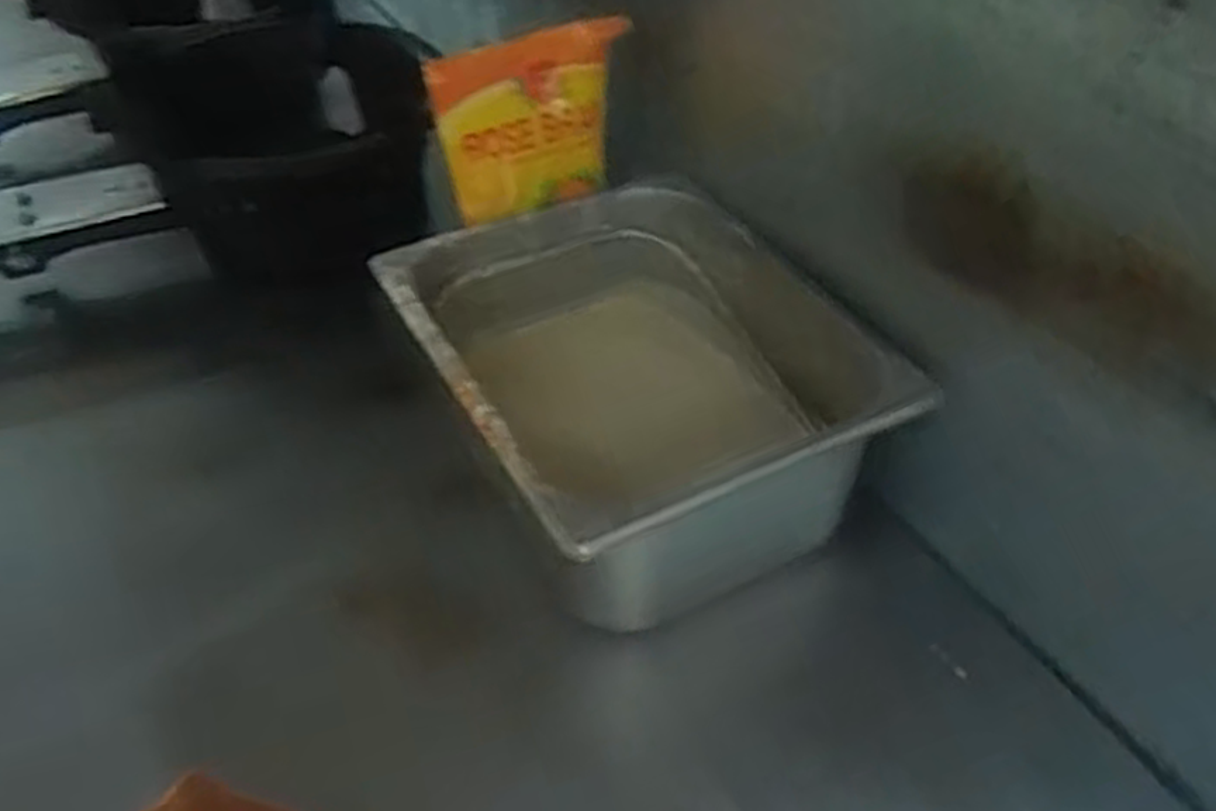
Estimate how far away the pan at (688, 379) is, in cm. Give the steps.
Edge pixels: (566, 202), (778, 569)
True span ~ 29.7 cm
Span in pixels = sqrt((778 - 566)**2 + (569 - 202)**2) = 424 px
Focal length ~ 1030 px
Depth = focal length * true span / span in pixels = 1030 * 29.7 / 424 = 72.1 cm
